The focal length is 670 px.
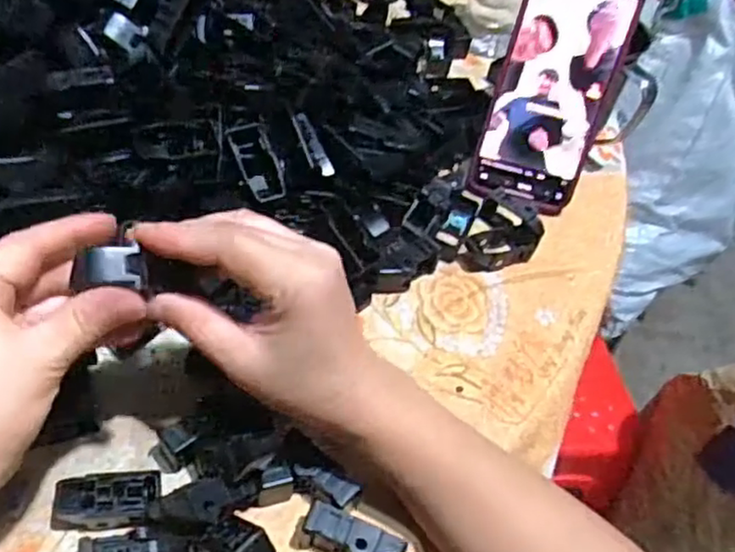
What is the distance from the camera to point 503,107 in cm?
49.2

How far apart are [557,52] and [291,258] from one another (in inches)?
11.60

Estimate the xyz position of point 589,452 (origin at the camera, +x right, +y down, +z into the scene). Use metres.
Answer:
(0.247, 0.198, 0.760)

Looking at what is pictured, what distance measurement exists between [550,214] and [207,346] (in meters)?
0.303

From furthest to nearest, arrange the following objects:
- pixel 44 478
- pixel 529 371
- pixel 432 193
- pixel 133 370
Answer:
pixel 432 193
pixel 529 371
pixel 133 370
pixel 44 478

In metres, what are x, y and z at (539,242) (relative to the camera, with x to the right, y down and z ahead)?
(0.118, -0.022, 0.481)

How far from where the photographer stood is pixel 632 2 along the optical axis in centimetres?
46.1

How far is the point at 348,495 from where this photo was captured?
1.064 feet

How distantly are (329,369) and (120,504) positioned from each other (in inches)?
4.99

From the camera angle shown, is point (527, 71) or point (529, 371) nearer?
point (529, 371)

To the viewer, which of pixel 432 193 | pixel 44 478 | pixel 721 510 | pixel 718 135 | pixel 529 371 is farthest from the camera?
pixel 718 135

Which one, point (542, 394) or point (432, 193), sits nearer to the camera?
point (542, 394)

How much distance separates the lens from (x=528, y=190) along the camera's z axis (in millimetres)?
496

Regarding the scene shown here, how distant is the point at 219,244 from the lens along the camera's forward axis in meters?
0.268

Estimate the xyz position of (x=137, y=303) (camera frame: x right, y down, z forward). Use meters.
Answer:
(-0.093, 0.011, 0.263)

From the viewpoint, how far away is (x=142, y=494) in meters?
0.312

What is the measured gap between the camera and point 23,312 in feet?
0.908

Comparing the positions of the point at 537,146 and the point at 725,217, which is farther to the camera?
the point at 725,217

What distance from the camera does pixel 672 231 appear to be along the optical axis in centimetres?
92.6

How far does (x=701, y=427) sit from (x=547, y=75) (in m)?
0.372

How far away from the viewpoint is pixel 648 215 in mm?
933

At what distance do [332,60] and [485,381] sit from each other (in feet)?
0.820

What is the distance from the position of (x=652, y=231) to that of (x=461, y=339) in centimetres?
61.8
